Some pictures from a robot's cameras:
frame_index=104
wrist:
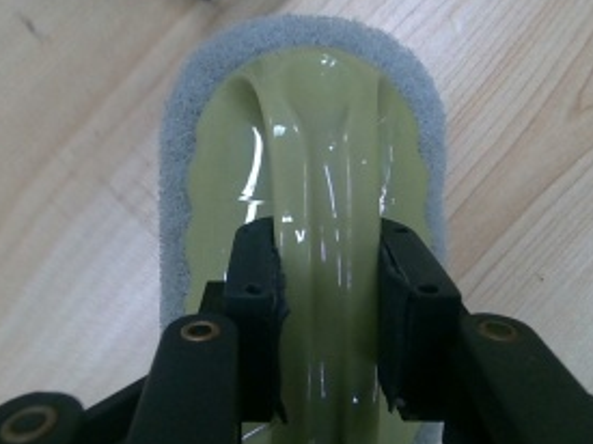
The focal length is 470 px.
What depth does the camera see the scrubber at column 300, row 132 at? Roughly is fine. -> Looks like 4 inches.
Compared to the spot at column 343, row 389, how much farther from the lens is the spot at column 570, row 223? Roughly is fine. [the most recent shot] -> Estimated 3 inches.
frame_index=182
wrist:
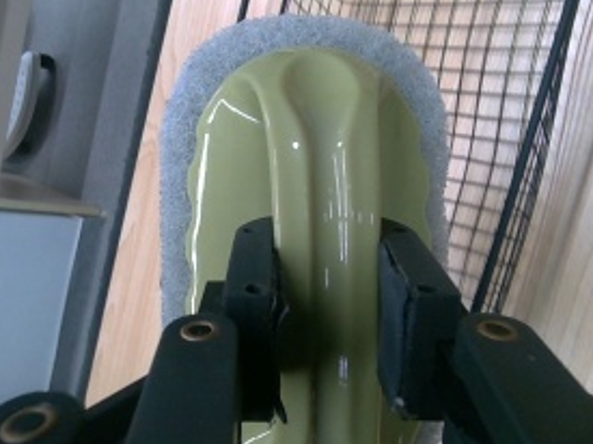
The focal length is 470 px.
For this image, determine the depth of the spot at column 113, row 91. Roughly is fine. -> Maybe 60 inches.
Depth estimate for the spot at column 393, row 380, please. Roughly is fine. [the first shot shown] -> Roughly 3 inches from the viewpoint.
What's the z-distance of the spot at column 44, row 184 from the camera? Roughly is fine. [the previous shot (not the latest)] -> The depth is 7 inches.
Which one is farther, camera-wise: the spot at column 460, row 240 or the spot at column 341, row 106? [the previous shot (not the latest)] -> The spot at column 460, row 240 is the more distant one.
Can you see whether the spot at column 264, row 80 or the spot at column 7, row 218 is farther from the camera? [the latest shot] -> The spot at column 7, row 218 is farther.
